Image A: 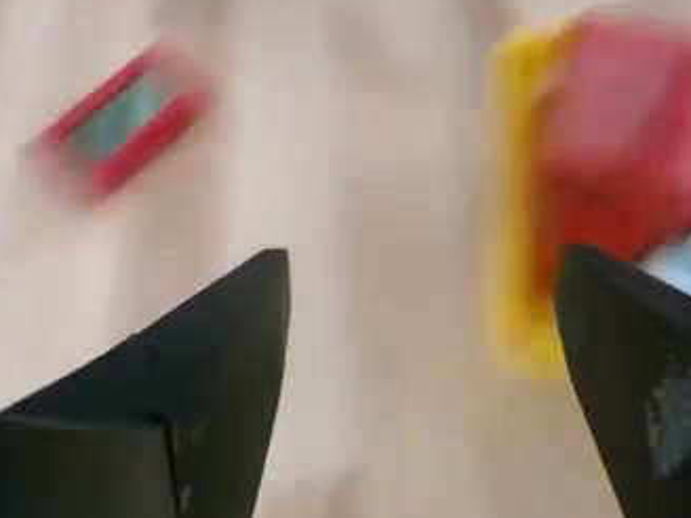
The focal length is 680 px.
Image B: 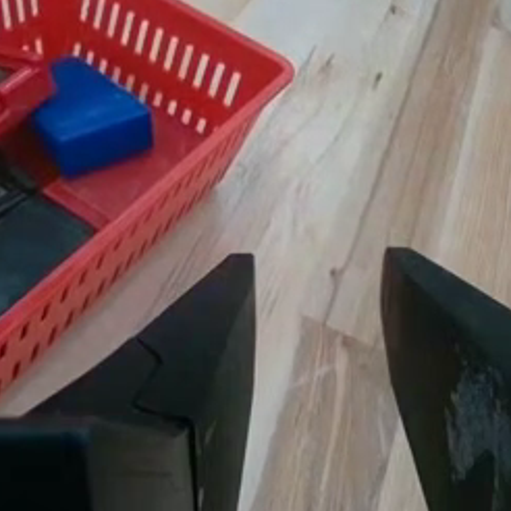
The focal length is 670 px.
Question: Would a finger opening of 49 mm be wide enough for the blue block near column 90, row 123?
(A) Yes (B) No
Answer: (A)

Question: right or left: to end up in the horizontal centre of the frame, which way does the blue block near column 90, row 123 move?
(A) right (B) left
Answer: (A)

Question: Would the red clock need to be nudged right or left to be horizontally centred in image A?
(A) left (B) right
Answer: (B)

